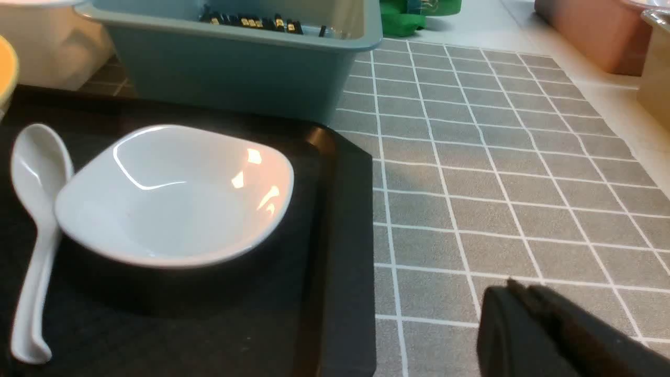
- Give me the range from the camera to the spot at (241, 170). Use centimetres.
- 35.9 centimetres.
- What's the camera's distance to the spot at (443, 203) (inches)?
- 15.7 inches.
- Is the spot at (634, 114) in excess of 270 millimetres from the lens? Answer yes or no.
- Yes.
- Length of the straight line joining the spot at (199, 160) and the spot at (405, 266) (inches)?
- 6.8 inches.
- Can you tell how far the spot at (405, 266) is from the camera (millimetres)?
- 331 millimetres.
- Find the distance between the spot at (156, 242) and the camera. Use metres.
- 0.305 metres.
